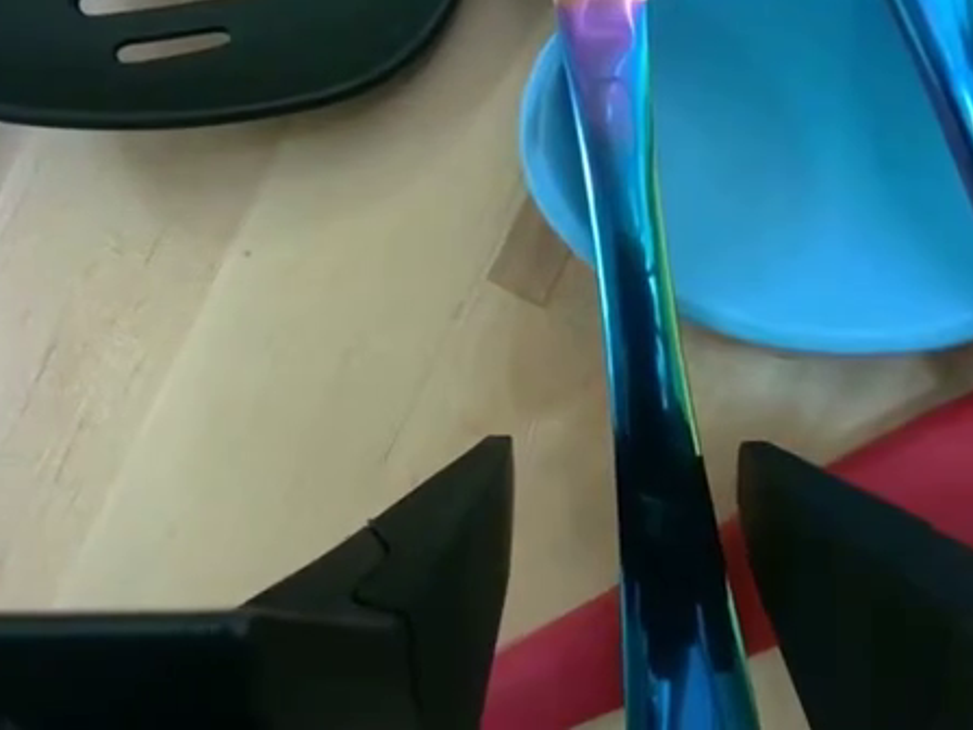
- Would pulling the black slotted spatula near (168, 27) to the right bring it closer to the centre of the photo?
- Yes.
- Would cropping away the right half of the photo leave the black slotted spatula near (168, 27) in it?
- Yes.
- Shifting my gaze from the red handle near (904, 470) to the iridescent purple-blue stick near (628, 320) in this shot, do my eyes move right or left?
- Left.
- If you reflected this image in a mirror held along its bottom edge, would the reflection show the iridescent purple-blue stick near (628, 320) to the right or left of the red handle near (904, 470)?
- Left.
